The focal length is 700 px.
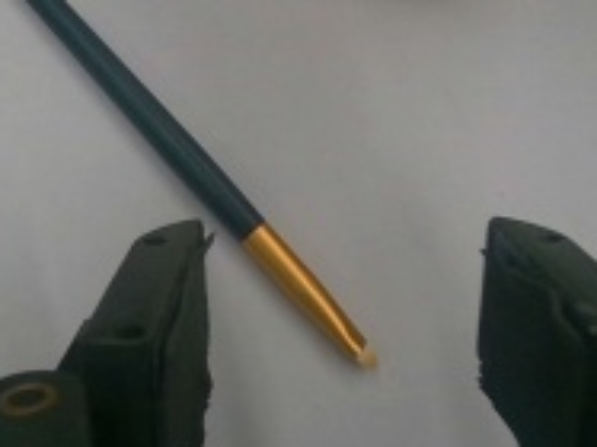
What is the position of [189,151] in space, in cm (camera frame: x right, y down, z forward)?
(-2.4, -1.6, 15.5)

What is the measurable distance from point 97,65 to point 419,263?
9.0cm

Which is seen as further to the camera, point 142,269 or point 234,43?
point 234,43

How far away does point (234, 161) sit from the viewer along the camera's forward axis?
16.4cm

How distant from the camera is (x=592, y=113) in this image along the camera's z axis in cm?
20.5

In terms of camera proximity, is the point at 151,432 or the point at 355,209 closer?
the point at 151,432

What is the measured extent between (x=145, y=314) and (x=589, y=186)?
159mm

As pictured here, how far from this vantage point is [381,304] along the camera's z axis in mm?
168

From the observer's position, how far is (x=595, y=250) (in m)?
0.193

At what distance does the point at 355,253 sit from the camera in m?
0.169

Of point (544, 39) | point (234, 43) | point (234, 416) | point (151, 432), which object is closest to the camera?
point (151, 432)

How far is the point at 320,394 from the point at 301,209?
4.4cm

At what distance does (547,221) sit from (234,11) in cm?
10.0

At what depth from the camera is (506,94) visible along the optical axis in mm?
196

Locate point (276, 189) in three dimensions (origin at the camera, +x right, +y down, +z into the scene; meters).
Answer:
(-0.005, -0.008, 0.166)

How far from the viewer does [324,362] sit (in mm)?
160

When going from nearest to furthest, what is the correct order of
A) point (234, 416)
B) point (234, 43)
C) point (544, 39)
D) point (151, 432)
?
1. point (151, 432)
2. point (234, 416)
3. point (234, 43)
4. point (544, 39)

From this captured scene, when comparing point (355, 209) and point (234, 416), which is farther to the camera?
point (355, 209)

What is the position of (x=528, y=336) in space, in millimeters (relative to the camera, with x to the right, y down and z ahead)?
(28, 14, 86)

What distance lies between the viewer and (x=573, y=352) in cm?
7.5

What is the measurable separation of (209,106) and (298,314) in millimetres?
53

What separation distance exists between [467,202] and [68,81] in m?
0.103

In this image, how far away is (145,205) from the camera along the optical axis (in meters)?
0.155
